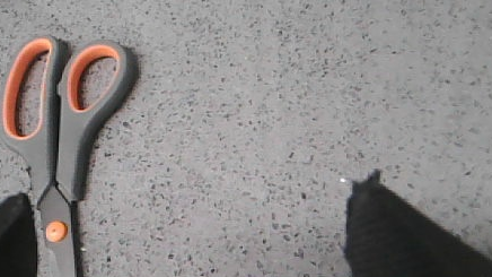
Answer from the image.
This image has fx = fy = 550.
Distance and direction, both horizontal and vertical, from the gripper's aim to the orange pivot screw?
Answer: left by 0.065 m; down by 0.092 m
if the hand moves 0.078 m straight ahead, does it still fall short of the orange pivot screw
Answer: yes
